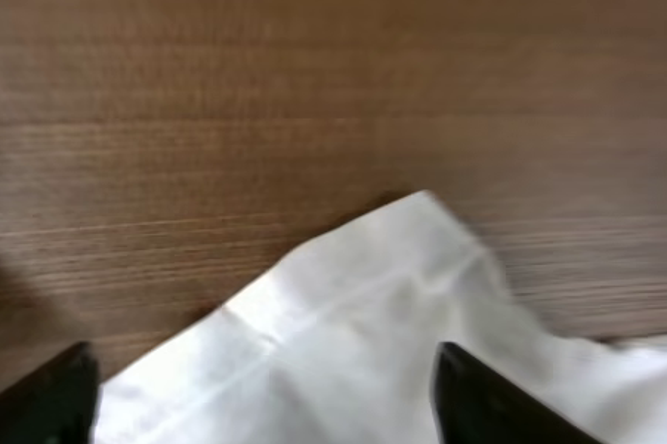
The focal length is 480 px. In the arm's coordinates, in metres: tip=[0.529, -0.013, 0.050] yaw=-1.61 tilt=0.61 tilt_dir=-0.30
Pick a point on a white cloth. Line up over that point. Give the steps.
White cloth: at (290, 381)
Spot straight below the gripper: (232, 324)
Error right in the image ≈ 0.020 m
Error up in the image ≈ -0.018 m
Image right, in the arm's axes = (cos(yaw), sin(yaw)) = (cos(-1.61), sin(-1.61)) = (-0.039, -0.999)
Image up, in the arm's axes = (-sin(yaw), cos(yaw)) = (0.999, -0.039)
Move = error right * image right + error up * image up = 0.020 * (-0.039, -0.999) + (-0.018) * (0.999, -0.039) = (-0.019, -0.019) m
Goal = tip + move = (0.529, -0.013) + (-0.019, -0.019) = (0.510, -0.032) m
Length of the move = sqrt((-0.019)^2 + (-0.019)^2) = 0.027 m
Lined up already (within 0.02 m)? 0.027 >= 0.02, so no
